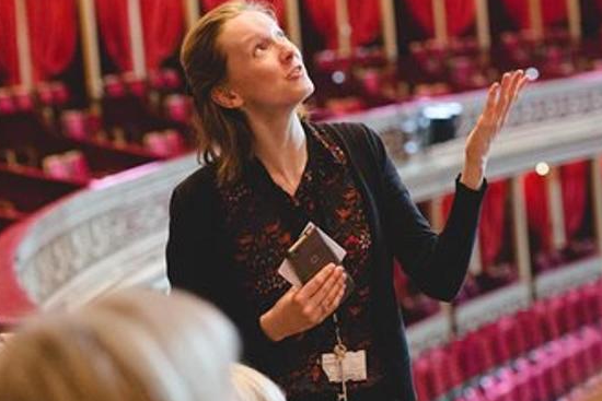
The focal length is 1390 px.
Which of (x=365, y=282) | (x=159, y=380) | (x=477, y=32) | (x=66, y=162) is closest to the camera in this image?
(x=159, y=380)

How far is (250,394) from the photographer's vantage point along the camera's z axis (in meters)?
1.83

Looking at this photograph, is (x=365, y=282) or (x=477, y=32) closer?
(x=365, y=282)

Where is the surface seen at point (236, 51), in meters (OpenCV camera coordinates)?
(-0.11, -0.26, 2.43)

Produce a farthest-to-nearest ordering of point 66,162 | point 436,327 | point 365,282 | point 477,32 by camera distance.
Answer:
point 477,32
point 436,327
point 66,162
point 365,282

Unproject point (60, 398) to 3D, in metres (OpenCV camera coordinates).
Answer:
(-0.19, 0.15, 1.08)

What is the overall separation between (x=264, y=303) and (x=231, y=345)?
1.18 metres

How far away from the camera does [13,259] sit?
15.3 ft

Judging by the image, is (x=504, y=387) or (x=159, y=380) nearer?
(x=159, y=380)

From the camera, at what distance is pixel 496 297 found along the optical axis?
1646cm

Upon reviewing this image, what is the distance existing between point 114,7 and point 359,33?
438 cm

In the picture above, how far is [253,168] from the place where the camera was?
7.93ft

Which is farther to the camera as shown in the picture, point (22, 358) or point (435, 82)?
point (435, 82)

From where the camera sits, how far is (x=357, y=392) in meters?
2.31

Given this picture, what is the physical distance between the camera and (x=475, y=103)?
15.4 meters

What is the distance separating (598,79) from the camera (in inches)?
666

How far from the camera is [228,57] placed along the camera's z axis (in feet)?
7.97

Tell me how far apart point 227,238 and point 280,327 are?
0.25m

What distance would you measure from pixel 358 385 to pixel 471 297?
1409cm

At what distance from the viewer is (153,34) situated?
15495 mm

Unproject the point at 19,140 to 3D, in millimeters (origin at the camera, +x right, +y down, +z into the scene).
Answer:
(-2308, -493, 11339)

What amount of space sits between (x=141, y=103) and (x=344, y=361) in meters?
11.2

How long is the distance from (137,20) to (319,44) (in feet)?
11.2
